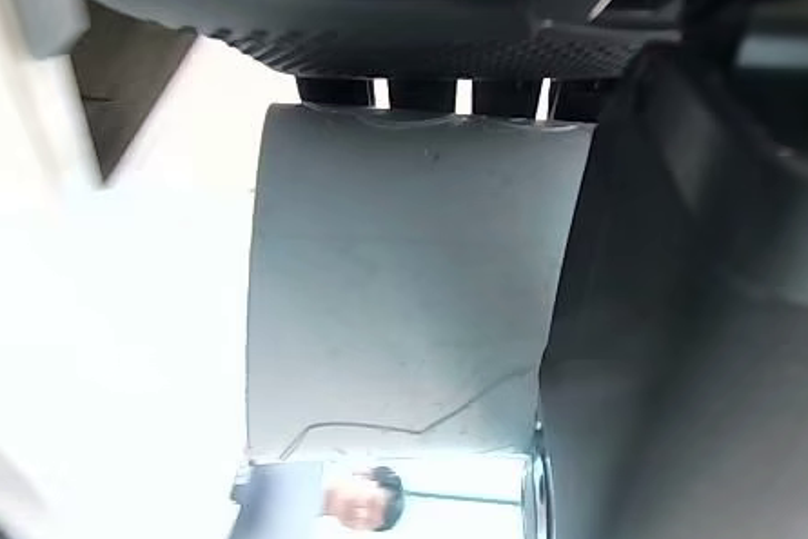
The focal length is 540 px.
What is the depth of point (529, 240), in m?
0.097
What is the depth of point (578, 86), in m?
0.108
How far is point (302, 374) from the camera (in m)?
0.097
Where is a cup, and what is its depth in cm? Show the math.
Location: (409, 291)
Endpoints: (401, 453), (425, 117)
Size in the image = √((425 - 401)² + (453 - 117)²) = 337 px
Physical size ≈ 6.4 cm
Distance = focal length × physical size / size in the image = 540 × 6.4 / 337 = 10.3 cm
